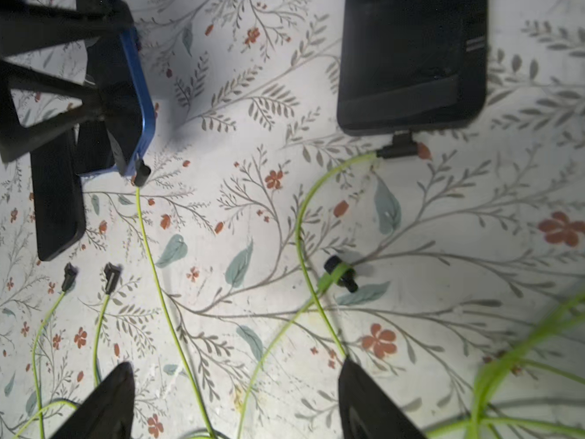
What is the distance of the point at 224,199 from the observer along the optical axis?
20.8cm

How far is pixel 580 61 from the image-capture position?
0.519 ft

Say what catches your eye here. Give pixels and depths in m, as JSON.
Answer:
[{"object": "angled plug", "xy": [396, 149], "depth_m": 0.171}, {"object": "straight plug", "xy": [141, 174], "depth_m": 0.169}]

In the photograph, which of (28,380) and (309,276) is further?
(28,380)

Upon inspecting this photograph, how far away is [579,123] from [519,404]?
0.116 m

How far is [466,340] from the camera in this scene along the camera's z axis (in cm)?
15.3

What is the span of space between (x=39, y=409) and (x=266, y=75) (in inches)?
13.19

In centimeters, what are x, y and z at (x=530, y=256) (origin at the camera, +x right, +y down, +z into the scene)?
(10.2, 1.5, 15.1)

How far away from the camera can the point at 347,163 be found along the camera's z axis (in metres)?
0.181

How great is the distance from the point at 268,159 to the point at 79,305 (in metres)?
0.213

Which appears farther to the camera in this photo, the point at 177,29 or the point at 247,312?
the point at 177,29

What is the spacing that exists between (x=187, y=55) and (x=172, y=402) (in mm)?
259

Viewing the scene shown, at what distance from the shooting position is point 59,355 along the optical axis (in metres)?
0.239

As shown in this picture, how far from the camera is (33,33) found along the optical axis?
108 millimetres

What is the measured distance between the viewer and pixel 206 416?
0.606ft

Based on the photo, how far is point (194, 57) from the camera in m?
0.242

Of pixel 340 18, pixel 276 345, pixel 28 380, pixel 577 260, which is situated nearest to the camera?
pixel 577 260

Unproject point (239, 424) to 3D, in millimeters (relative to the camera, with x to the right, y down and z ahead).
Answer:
(-33, 116, 177)
